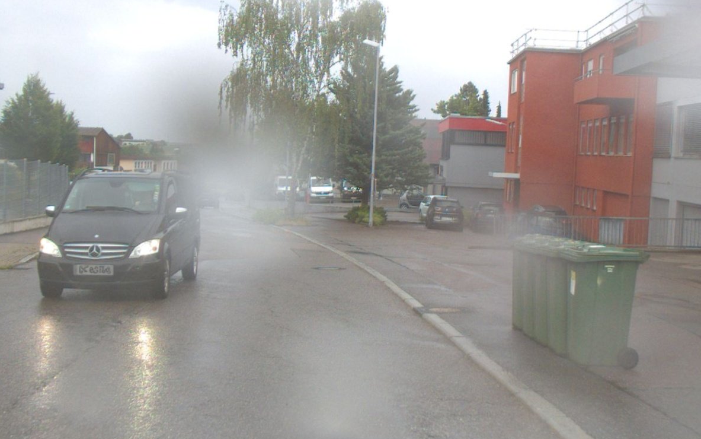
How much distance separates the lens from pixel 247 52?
4802 centimetres

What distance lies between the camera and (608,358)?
351 inches

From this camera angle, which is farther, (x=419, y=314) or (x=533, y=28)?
(x=533, y=28)

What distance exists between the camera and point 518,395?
298 inches

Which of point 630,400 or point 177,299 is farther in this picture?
point 177,299

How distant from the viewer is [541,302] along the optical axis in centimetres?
1046

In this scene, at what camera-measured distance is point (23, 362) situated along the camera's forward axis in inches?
342

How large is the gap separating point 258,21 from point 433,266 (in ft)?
99.1

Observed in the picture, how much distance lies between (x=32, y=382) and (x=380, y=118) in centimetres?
4385

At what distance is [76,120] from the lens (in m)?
75.8

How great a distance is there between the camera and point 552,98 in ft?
173

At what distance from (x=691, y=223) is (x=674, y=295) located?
21.3 metres

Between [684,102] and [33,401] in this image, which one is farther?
[684,102]

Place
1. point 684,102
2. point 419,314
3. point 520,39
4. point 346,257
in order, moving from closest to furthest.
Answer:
point 419,314
point 346,257
point 684,102
point 520,39

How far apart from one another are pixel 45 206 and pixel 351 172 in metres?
18.9

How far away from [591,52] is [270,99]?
1719cm

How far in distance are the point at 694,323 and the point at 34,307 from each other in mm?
8774

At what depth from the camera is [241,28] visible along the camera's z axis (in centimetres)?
5013

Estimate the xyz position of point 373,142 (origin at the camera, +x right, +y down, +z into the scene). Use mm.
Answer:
(1208, -3813, 49825)

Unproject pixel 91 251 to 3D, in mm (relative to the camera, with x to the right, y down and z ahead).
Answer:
(-3861, 448, 14245)

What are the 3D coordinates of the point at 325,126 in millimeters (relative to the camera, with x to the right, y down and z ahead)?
(-1340, -4663, 50365)

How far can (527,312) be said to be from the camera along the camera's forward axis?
441 inches

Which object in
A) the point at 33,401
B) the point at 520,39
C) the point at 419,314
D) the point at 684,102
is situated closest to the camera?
the point at 33,401
